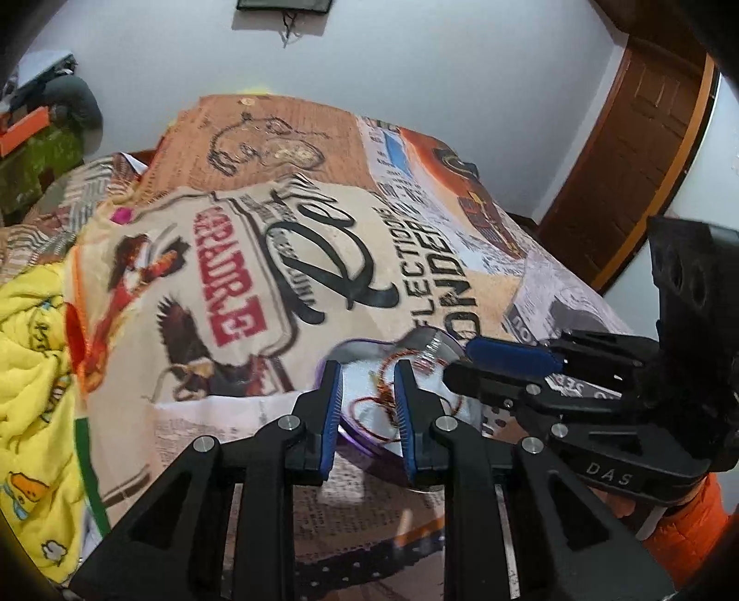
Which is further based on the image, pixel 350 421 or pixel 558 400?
pixel 350 421

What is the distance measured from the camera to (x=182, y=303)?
6.91 inches

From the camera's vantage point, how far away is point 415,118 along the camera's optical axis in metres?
1.279

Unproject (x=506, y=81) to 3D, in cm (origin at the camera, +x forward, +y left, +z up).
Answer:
(114.0, -77.9, 124.7)

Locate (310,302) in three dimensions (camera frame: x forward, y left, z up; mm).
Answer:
(205, 44, -3)

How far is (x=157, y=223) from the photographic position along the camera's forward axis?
0.262 m

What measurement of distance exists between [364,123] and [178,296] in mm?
650

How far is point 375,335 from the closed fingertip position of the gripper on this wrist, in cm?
8.1

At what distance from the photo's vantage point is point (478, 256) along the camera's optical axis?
1.035ft

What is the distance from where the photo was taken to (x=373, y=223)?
27.8 cm

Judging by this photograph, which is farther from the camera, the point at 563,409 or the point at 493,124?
the point at 493,124

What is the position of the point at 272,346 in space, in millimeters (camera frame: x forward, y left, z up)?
(177, 65, -31)

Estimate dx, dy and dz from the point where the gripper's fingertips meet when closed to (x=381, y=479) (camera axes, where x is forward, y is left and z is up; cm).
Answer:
(0.3, -0.6, -6.5)

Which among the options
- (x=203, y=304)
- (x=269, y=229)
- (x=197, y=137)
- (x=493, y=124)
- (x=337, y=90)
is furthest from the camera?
(x=493, y=124)

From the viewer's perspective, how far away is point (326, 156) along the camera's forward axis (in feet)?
1.663

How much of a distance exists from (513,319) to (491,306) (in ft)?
0.113

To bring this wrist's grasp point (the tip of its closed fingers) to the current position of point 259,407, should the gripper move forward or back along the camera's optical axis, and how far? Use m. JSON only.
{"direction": "forward", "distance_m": 0.020}

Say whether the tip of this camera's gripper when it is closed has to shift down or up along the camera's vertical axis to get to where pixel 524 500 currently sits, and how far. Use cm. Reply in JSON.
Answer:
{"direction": "down", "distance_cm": 1.6}

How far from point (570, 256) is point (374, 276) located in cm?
206.8

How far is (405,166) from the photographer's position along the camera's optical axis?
1.921 feet

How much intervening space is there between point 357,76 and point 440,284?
51.35 inches

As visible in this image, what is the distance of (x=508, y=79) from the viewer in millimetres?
1127

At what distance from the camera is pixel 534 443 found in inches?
2.54

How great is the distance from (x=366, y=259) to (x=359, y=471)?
0.168m

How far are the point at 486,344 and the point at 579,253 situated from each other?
81.11 inches

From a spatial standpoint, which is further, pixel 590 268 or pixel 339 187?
pixel 590 268

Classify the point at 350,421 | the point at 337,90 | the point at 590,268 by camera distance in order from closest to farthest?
1. the point at 350,421
2. the point at 337,90
3. the point at 590,268
